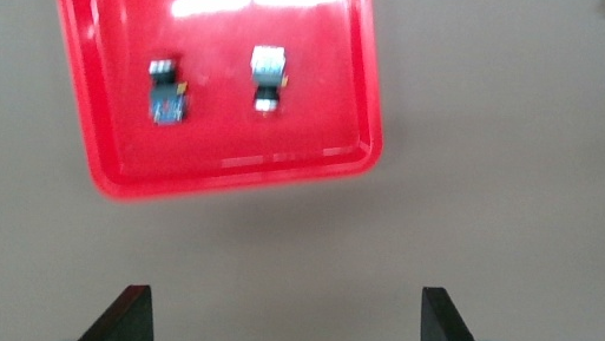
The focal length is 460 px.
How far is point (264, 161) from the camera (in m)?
0.55
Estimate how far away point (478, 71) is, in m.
0.55
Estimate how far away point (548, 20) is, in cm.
54.1
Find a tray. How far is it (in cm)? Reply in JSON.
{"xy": [219, 162], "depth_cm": 54.5}
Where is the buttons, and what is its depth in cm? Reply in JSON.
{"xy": [169, 93], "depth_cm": 49.6}
